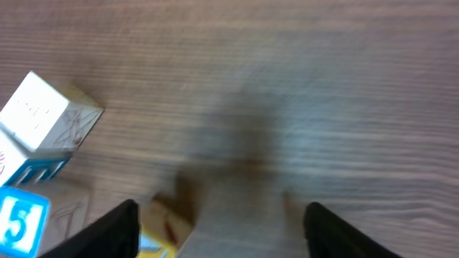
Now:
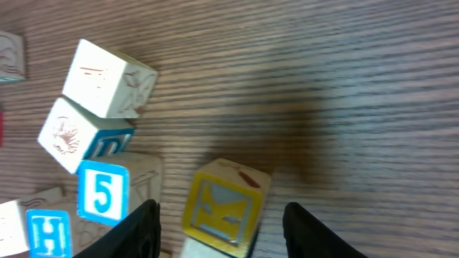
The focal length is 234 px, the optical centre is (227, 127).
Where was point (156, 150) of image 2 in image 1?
[88, 180]
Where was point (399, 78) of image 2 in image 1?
[298, 152]
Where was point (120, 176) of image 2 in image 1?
[40, 206]
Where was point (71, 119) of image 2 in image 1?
[0, 145]
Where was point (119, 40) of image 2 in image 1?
[72, 71]
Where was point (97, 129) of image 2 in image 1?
[27, 157]
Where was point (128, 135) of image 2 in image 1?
[61, 162]
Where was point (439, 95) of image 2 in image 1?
[323, 171]
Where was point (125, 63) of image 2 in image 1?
[69, 102]
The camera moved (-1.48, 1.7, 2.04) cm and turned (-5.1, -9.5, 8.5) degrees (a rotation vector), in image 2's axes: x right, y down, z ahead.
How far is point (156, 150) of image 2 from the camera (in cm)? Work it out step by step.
In image 1: (88, 180)
Lens distortion: small
Without the rotation = (88, 180) rotated by (5.1, 9.5, -8.5) degrees = (145, 171)
Shift in y = 171 - 150 = 21 px
Pixels from centre = 171 - 127 = 44 px
Depth = (focal length * move down - pixels from centre * move ahead) / shift = (234 * 1.7 - 44 * 2.04) / 21 = (397.8 - 89.76) / 21 = 308.04 / 21 = 14.7 cm
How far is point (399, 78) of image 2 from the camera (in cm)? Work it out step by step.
In image 1: (298, 152)
Lens distortion: small
Without the rotation = (298, 152) rotated by (5.1, 9.5, -8.5) degrees = (344, 118)
Shift in x = 344 - 399 = -55 px
Pixels from centre = 344 - 227 = 117 px
Depth = (focal length * move right - pixels from centre * move ahead) / shift = (234 * (-1.48) - 117 * 2.04) / (-55) = (-346.32 - 238.68) / (-55) = -585 / (-55) = 10.6 cm
